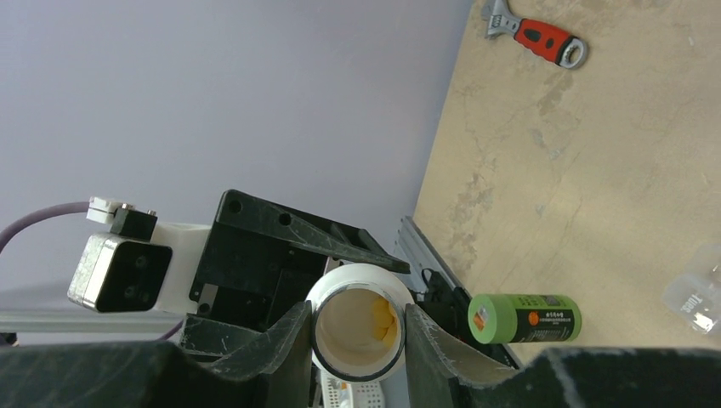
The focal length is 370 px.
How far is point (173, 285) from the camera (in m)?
0.232
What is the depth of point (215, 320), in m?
0.223
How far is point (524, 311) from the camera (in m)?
0.367
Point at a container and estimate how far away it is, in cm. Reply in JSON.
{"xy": [509, 318], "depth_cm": 36.1}
